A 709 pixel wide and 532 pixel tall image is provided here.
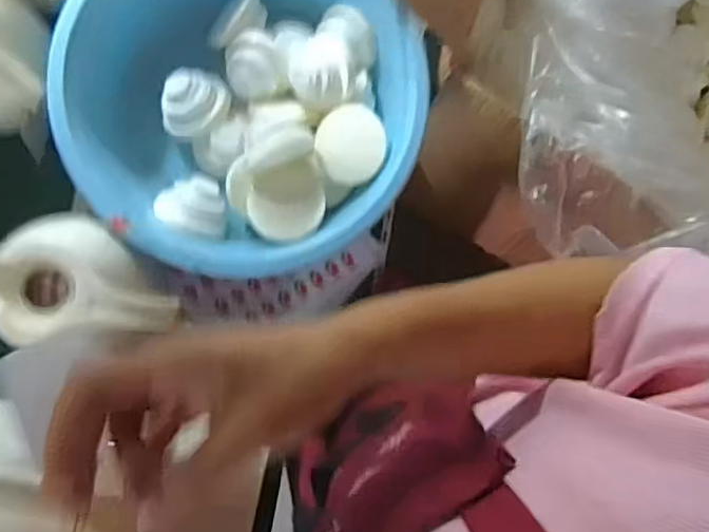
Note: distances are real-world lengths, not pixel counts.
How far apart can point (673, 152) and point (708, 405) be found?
60.3 centimetres

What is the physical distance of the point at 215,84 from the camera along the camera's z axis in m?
0.699

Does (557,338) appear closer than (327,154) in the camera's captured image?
Yes

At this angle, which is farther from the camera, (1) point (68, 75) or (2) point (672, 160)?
(2) point (672, 160)

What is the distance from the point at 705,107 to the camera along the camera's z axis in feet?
3.292

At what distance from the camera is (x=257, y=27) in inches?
27.56

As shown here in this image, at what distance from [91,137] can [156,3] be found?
0.156 m

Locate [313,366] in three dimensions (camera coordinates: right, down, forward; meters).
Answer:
(-0.019, 0.047, 0.299)

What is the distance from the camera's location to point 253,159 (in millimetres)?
645

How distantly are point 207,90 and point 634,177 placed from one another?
495 millimetres

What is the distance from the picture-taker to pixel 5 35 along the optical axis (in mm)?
598

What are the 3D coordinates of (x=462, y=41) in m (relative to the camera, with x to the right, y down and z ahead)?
(0.122, -0.253, 0.703)

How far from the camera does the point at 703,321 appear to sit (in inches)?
12.11

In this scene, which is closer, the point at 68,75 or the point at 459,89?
the point at 68,75

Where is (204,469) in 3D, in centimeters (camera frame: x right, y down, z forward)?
(-6.6, 8.9, 28.5)

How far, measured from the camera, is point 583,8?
0.725 metres

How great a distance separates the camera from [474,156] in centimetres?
77.0

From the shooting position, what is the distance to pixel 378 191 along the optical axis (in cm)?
64.5

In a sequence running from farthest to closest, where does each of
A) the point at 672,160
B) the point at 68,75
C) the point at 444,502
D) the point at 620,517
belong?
1. the point at 672,160
2. the point at 68,75
3. the point at 444,502
4. the point at 620,517

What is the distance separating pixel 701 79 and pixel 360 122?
65.8cm

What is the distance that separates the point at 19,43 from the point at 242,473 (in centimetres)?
53.9

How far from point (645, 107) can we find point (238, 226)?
508 millimetres

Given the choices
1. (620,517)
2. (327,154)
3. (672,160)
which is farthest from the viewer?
(672,160)
